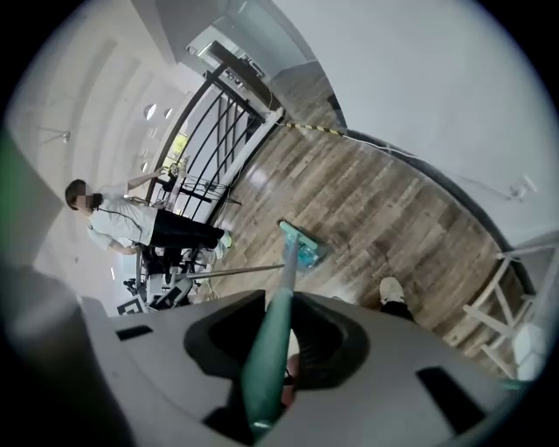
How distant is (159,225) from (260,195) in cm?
100.6

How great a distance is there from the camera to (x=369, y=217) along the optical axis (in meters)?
0.696

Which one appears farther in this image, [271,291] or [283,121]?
[283,121]

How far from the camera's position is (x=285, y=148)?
4.251ft

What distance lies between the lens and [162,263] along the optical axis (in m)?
1.413

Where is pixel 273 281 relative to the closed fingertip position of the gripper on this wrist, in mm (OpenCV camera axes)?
(-55, 397, 903)

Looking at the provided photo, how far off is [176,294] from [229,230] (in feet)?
4.515

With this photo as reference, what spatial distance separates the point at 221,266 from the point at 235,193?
3.146ft

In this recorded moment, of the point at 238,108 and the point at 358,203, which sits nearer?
the point at 358,203

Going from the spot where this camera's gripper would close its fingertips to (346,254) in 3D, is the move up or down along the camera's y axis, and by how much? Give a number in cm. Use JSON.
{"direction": "down", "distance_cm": 12.0}

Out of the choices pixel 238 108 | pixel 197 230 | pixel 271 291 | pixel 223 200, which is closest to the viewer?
pixel 271 291

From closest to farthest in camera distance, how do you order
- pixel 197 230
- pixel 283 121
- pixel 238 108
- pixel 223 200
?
pixel 197 230 < pixel 283 121 < pixel 223 200 < pixel 238 108

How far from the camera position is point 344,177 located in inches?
33.10

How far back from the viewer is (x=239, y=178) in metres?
1.710

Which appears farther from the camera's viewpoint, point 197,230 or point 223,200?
point 223,200

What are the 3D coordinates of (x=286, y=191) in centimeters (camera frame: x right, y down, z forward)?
(3.9, -29.9, 113.7)

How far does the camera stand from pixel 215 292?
4.856 feet

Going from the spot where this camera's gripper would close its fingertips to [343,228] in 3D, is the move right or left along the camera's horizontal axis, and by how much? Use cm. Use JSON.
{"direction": "right", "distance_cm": 39.4}

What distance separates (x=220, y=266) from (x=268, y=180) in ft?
3.840

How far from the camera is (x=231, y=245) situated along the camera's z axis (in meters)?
1.440

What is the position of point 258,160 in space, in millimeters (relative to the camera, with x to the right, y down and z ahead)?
(-295, -824, 1544)

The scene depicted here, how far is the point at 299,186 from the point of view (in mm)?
1065

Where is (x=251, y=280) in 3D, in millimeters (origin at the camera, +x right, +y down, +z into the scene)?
(-273, 509, 1149)

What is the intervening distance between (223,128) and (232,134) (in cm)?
24.1

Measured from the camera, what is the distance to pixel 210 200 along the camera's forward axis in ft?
6.057

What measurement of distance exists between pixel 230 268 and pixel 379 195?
4.938 feet

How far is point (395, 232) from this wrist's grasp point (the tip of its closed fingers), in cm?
79.3
